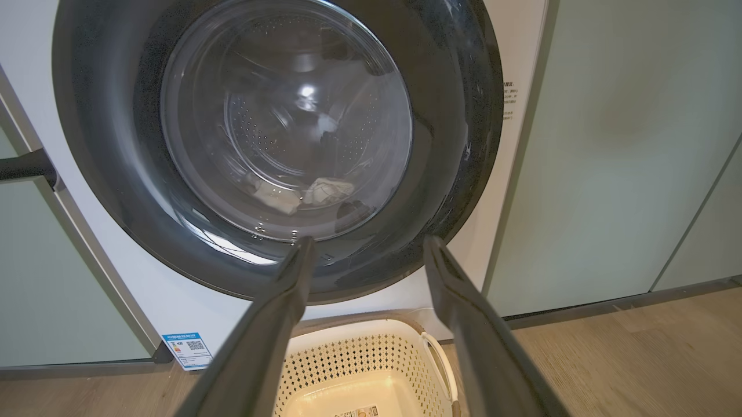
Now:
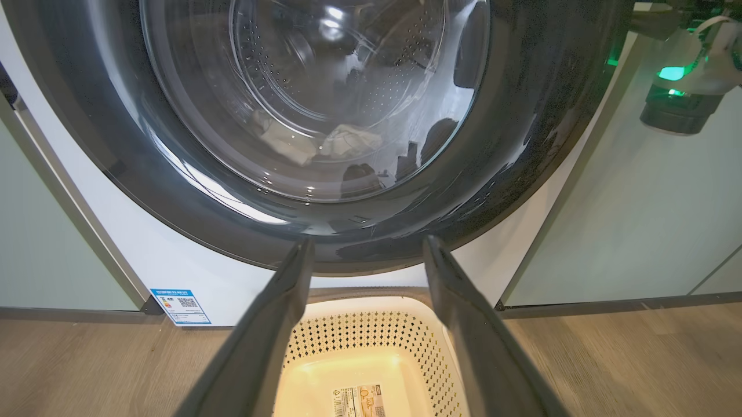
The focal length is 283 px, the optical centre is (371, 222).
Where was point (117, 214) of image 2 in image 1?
[136, 269]
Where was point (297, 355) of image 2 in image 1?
[297, 386]
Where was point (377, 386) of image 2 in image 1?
[373, 407]
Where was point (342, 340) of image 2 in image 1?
[338, 367]
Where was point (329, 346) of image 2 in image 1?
[327, 375]
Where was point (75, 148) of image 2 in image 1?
[104, 218]
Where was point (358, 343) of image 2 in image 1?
[353, 369]
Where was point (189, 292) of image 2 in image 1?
[197, 334]
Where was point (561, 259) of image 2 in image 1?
[519, 271]
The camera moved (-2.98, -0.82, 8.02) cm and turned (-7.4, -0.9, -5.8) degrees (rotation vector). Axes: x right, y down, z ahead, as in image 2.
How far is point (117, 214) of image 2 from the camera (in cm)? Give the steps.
Same point in image 1: (136, 269)
Lens distortion: too large to triangulate
Estimated depth ≈ 36.1 cm
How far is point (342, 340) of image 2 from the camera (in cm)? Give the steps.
Same point in image 1: (338, 367)
Lens distortion: small
Corrected for the turn = (338, 367) rotated by (7.4, 0.9, 5.8) degrees = (332, 320)
Parallax in y = 320 − 340 = -20 px
Pixels from centre = 320 − 222 = 98 px
Depth = (focal length × move down − pixels from centre × move ahead) / parallax = (283 × (-0.82) − 98 × 8.02) / (-20) = (-232.06 − 785.96) / (-20) = -1018.02 / (-20) = 50.9 cm
